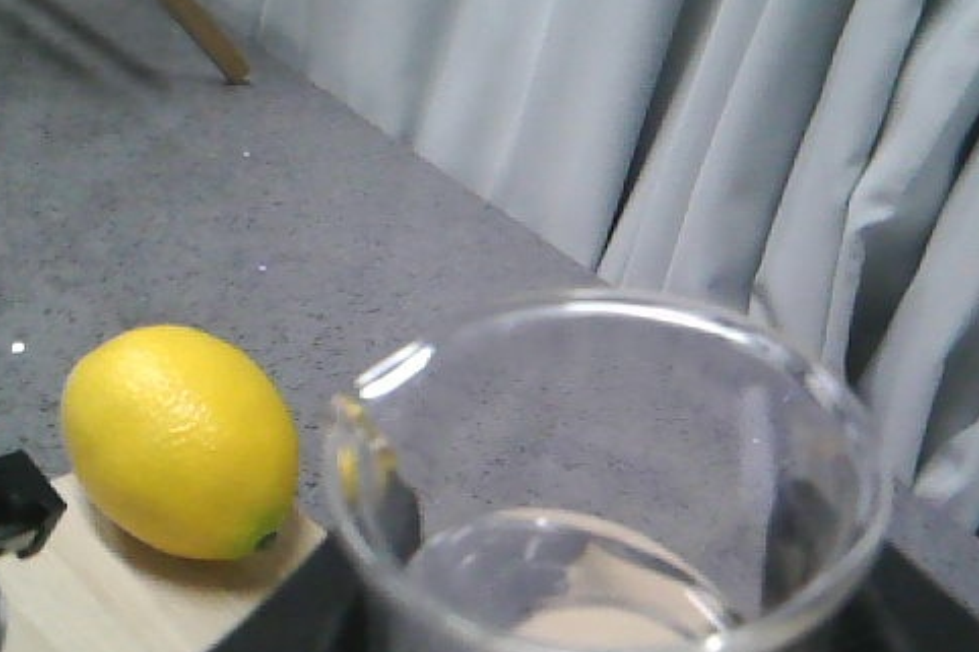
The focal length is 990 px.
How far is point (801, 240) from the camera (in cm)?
58.3
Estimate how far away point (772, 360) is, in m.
0.11
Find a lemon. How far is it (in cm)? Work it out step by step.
Position in the image: (177, 429)
Endpoints: (179, 326), (179, 555)
Apparent size = 555 − 326 = 229 px
Physical size ≈ 7.3 cm
Distance from the camera = focal length × physical size ÷ apparent size = 990 × 7.3 ÷ 229 = 31.6 cm
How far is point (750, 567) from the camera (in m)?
0.10
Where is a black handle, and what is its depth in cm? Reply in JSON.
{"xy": [3, 506], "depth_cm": 22.1}
